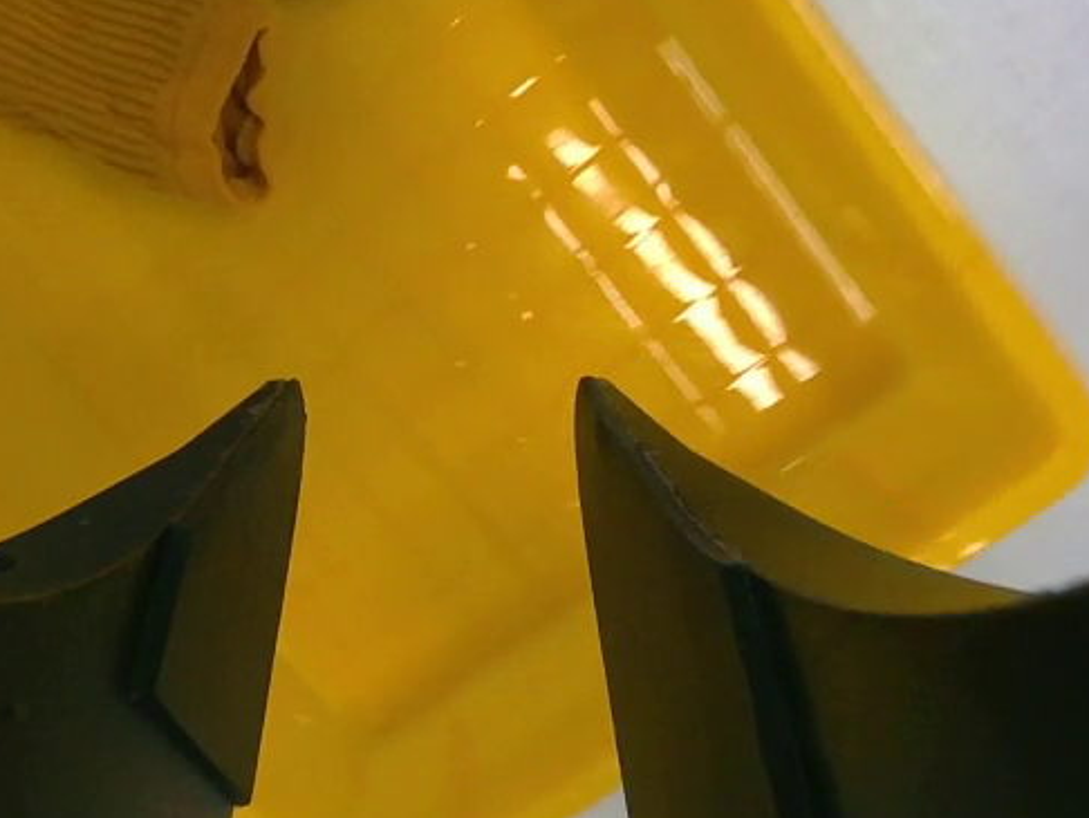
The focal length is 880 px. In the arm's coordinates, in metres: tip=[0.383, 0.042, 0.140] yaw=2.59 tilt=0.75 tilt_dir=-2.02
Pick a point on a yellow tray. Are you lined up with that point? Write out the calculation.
Yellow tray: at (870, 157)
Going straight down, the gripper lands at: (479, 303)
Gap right in the picture ~ 0.095 m
Gap up in the picture ~ 0.043 m
Picture right, in the arm's axes = (cos(yaw), sin(yaw)) = (cos(2.59), sin(2.59)) = (-0.852, 0.524)
Picture up, in the arm's axes = (-sin(yaw), cos(yaw)) = (-0.524, -0.852)
Move = gap right * picture right + gap up * picture up = 0.095 * (-0.852, 0.524) + 0.043 * (-0.524, -0.852) = (-0.103, 0.013) m
Goal = tip + move = (0.383, 0.042) + (-0.103, 0.013) = (0.280, 0.055) m
Length of the move = sqrt((-0.103)**2 + 0.013**2) = 0.104 m
Lined up (within 0.02 m)? 0.104 >= 0.02, so no
